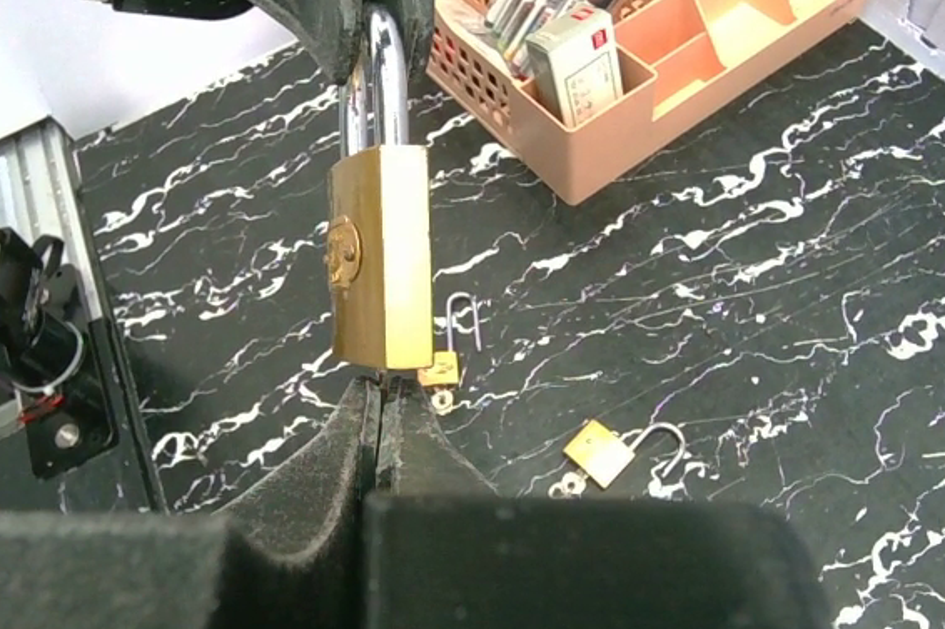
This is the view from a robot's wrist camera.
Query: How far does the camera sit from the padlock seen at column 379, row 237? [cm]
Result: That's 12.7cm.
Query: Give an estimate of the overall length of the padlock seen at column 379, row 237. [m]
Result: Around 0.070m long.
